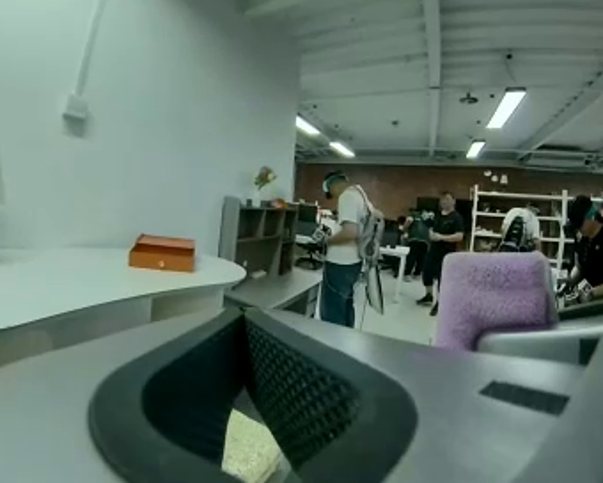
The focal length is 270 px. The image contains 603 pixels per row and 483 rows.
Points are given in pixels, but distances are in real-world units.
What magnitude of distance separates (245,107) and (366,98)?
233.4cm

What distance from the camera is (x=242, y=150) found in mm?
1739

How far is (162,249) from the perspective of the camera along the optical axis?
977mm

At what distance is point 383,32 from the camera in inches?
75.59

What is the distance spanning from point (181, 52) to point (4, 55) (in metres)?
0.892

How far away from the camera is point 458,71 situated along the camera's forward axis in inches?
95.47

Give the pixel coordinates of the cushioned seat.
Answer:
[247,450]

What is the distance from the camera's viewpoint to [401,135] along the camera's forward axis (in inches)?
184.46

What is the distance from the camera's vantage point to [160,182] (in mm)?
1199

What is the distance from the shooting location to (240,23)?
1.437 meters

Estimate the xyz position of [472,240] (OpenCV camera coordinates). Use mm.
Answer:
(3543, 102, 5407)

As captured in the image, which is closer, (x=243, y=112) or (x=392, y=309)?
(x=243, y=112)

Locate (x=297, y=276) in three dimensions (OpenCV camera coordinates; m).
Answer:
(-0.034, 0.292, 2.306)

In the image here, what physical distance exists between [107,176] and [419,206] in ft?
18.186

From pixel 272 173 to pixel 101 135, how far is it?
1.146 metres

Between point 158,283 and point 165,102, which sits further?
point 165,102

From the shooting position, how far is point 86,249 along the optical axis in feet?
2.933

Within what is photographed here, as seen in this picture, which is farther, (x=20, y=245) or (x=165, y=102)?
(x=165, y=102)

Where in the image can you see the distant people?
(438, 242)
